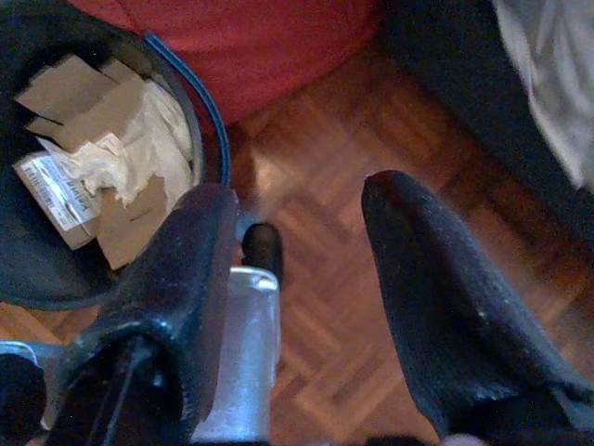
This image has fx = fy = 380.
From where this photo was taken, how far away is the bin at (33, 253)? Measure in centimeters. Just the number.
45.4

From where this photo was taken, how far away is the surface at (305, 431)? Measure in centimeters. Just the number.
66.8

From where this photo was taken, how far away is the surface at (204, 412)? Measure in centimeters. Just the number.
6.7

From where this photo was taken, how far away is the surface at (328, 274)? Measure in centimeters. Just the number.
64.7

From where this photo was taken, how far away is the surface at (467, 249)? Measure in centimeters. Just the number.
6.3

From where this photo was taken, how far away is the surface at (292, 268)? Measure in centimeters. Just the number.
64.4

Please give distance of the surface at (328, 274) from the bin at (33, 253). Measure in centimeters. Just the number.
42.5

